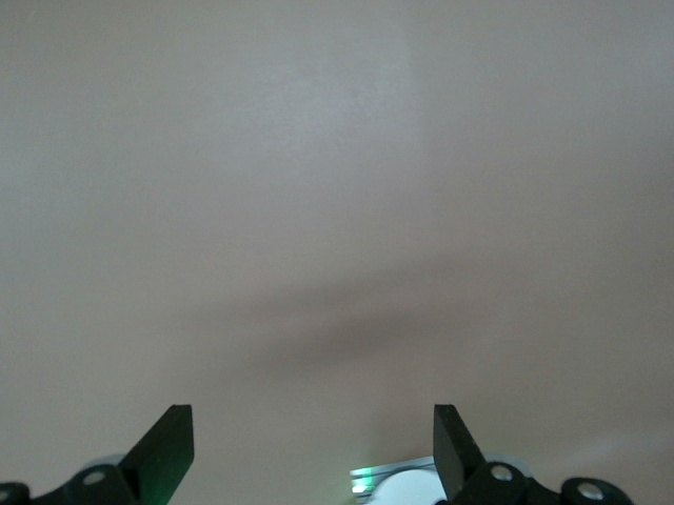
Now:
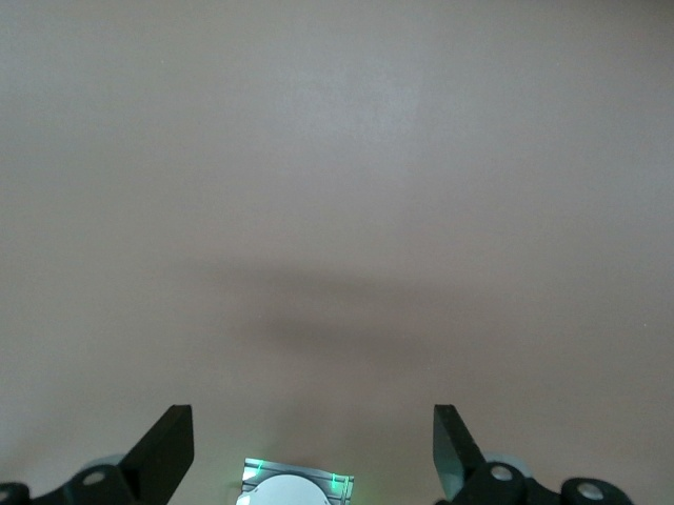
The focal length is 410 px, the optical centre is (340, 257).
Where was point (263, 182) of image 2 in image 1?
[280, 188]
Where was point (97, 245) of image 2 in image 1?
[134, 309]
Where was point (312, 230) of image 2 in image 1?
[344, 220]
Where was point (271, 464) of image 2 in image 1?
[378, 468]
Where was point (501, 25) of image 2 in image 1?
out of view
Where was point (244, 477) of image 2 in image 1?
[356, 490]
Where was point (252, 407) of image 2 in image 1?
[341, 418]
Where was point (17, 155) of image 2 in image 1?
[25, 246]
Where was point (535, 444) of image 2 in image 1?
[633, 357]
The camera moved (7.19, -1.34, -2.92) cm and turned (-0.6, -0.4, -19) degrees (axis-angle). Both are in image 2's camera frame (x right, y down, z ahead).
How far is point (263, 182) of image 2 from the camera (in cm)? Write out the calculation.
In image 1: (280, 188)
Lens distortion: small
Corrected for the turn = (280, 188) rotated by (0.6, 0.4, 19) degrees = (309, 168)
Disparity in x = 309 - 263 = 46 px
Pixels from centre = 309 - 340 = -31 px
Depth = (focal length × move right - pixels from centre × move ahead) / disparity = (410 × 7.19 - (-31) × (-2.92)) / 46 = (2947.9 - 90.52) / 46 = 2857.38 / 46 = 62.1 cm
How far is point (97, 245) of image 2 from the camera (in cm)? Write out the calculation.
In image 1: (134, 309)
Lens distortion: small
Corrected for the turn = (134, 309) rotated by (0.6, 0.4, 19) degrees = (133, 235)
Disparity in x = 133 - 97 = 36 px
Pixels from centre = 133 - 340 = -207 px
Depth = (focal length × move right - pixels from centre × move ahead) / disparity = (410 × 7.19 - (-207) × (-2.92)) / 36 = (2947.9 - 604.44) / 36 = 2343.46 / 36 = 65.1 cm
